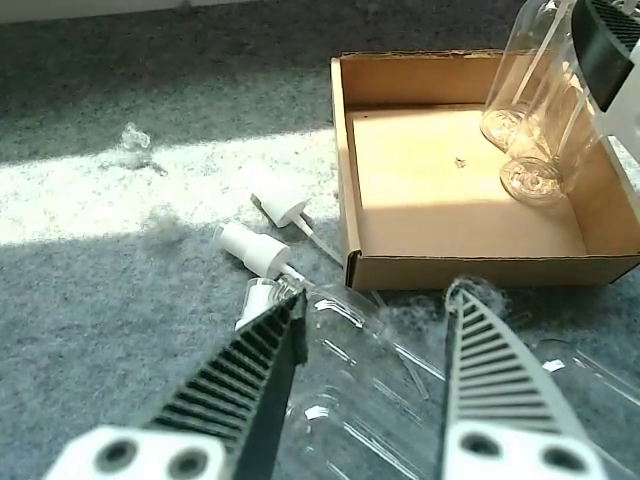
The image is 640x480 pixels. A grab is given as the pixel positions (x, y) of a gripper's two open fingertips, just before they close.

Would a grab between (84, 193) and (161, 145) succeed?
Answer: No

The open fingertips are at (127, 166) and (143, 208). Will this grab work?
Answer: No

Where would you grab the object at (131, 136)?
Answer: [[130, 122], [143, 173]]

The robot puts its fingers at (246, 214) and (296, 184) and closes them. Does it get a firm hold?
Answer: Yes

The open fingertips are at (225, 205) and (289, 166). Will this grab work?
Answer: Yes

